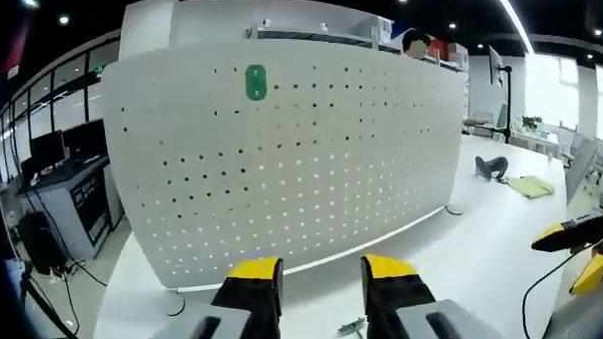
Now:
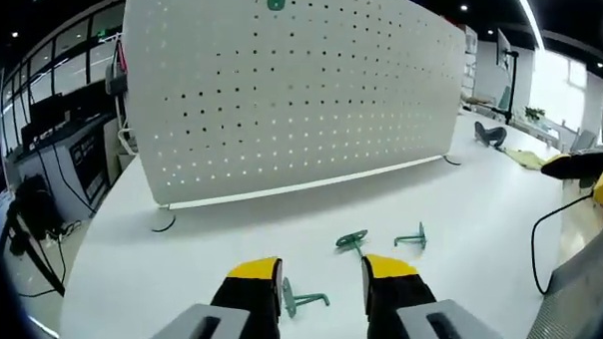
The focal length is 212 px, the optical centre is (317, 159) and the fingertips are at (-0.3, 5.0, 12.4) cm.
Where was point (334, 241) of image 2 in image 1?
[336, 328]
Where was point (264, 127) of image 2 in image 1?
[256, 208]
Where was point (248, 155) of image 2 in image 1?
[243, 235]
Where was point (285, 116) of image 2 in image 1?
[277, 195]
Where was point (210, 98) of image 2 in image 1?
[197, 183]
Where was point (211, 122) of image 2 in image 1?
[201, 206]
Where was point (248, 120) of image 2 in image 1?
[238, 203]
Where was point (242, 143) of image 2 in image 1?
[235, 225]
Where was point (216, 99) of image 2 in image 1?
[203, 184]
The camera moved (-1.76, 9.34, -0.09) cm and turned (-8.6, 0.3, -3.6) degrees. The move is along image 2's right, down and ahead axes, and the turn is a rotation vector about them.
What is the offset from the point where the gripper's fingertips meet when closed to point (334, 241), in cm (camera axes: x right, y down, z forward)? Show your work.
Same point in image 1: (336, 328)
Lens distortion: too large to triangulate
Estimated depth: about 26.3 cm
Right of the camera: about 2.2 cm
Down from the camera: about 10.8 cm
From the fingertips = (right, down, depth) - fingertips = (2.2, 10.8, 26.3) - (-0.3, 5.0, 12.4) = (2.5, 5.8, 13.9) cm
Between the fingers? no
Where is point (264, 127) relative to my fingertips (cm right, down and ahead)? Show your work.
Same point in image 1: (256, 208)
Lens distortion: too large to triangulate
Estimated depth: about 30.3 cm
Right of the camera: about -8.0 cm
Down from the camera: about -4.8 cm
From the fingertips = (right, down, depth) - fingertips = (-8.0, -4.8, 30.3) - (-0.3, 5.0, 12.4) = (-7.7, -9.8, 17.9) cm
Between the fingers? no
